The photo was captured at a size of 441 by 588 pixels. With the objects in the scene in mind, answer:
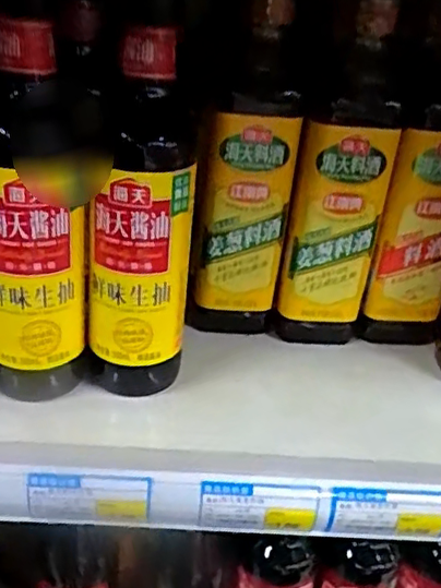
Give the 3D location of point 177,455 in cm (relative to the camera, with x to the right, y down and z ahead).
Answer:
(-2.5, 9.2, 37.6)

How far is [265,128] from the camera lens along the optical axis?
17.29 inches

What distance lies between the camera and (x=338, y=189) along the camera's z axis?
1.483ft

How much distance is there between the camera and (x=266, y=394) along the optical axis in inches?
18.41

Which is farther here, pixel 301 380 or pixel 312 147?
pixel 301 380

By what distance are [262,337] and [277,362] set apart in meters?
0.032

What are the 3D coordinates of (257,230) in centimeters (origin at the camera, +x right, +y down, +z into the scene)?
(2.6, -4.5, 47.5)

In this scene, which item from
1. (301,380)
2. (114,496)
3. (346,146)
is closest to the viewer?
(114,496)

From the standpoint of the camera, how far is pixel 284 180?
459mm

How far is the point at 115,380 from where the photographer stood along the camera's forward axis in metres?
0.443

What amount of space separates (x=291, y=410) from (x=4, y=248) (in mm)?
221

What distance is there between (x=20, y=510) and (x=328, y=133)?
0.298m

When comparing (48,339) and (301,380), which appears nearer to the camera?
(48,339)

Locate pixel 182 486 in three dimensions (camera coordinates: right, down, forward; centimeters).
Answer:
(-2.2, 11.1, 37.9)

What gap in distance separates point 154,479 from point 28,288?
133mm

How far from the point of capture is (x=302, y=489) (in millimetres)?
381

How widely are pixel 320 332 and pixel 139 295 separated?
0.179m

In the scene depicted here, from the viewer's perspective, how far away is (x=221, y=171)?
452mm

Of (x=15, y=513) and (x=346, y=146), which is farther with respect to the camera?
(x=346, y=146)

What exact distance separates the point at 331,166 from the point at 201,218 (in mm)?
99

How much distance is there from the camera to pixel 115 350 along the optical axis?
0.419 meters

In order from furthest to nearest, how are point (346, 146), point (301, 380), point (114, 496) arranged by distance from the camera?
point (301, 380), point (346, 146), point (114, 496)

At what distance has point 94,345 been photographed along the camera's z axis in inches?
16.80
